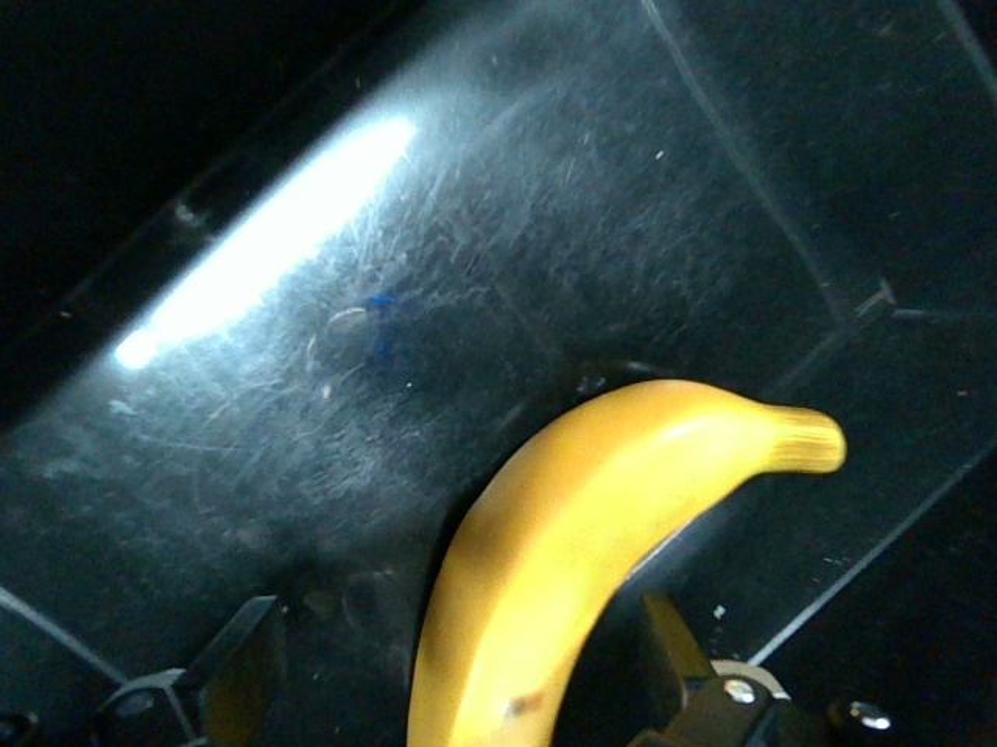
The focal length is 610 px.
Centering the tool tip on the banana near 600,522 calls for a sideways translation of 33 mm to the right.
